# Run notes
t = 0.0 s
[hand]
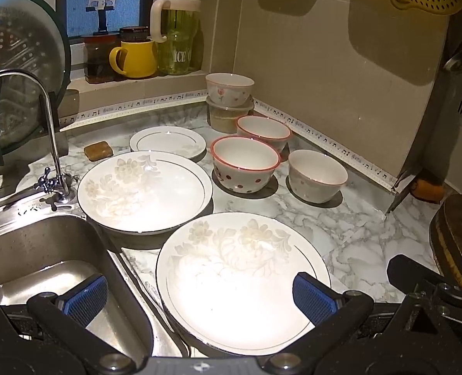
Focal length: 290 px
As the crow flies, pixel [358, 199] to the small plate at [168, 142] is 41.5 cm.
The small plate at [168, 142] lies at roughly 60.6 cm from the camera.
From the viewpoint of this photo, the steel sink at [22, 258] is 40.6 cm away.
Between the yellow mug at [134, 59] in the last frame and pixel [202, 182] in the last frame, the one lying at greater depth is the yellow mug at [134, 59] in the last frame.
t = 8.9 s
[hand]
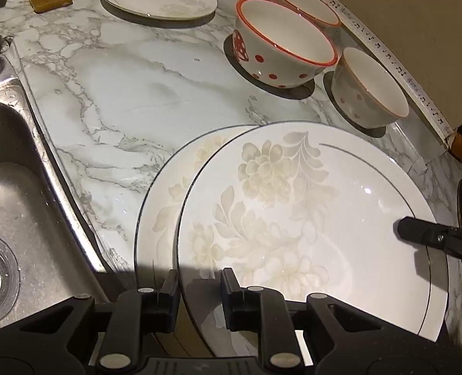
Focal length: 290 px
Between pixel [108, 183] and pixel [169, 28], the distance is 21.2 cm.
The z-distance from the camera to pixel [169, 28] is 30.0 cm.
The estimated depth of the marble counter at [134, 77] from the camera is 24.8 cm.
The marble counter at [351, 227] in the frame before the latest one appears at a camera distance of 47.4 cm.
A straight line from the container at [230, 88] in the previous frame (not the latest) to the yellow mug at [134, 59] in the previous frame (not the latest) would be 21.6 cm long.
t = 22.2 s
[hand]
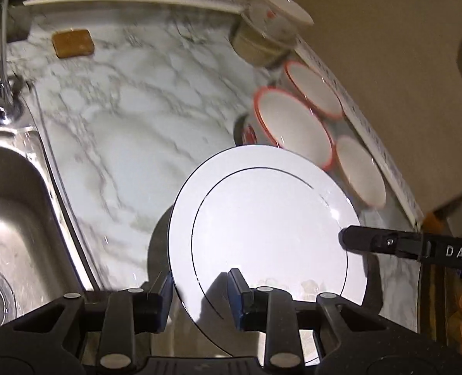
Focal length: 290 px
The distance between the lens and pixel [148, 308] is 9.5 cm.
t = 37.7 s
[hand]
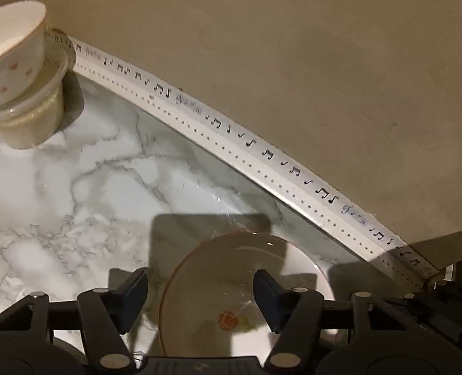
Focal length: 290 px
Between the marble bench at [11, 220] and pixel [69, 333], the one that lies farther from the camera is the marble bench at [11, 220].
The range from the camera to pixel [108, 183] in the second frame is 19.6 cm.
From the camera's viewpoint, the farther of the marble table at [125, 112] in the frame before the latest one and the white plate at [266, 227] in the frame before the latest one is the marble table.
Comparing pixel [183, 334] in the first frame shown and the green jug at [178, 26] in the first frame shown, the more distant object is the green jug at [178, 26] in the first frame shown.
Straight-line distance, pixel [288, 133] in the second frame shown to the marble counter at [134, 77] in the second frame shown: 15.2 cm.
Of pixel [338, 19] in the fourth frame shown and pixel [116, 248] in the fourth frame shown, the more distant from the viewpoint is pixel [116, 248] in the fourth frame shown.
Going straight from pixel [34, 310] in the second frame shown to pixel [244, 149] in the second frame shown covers 29.0 cm.
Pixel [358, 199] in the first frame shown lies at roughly 54.8 cm from the camera.
